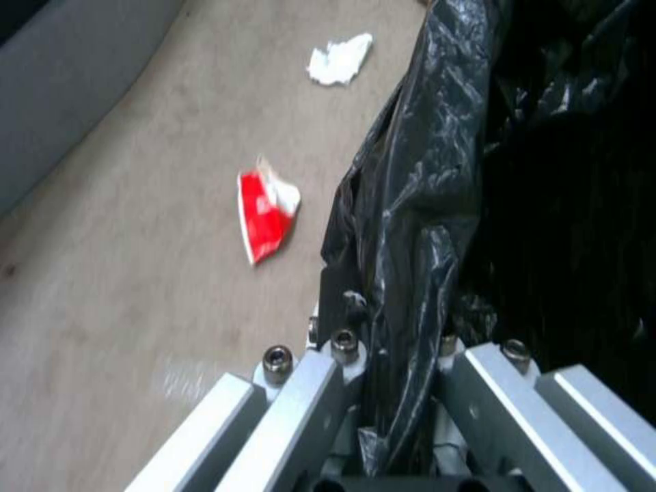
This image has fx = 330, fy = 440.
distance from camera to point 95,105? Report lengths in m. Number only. 0.73
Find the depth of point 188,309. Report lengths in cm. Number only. 52
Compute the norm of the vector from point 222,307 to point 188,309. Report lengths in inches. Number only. 2
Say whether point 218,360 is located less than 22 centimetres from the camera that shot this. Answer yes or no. No.
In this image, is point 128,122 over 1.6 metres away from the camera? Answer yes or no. No.
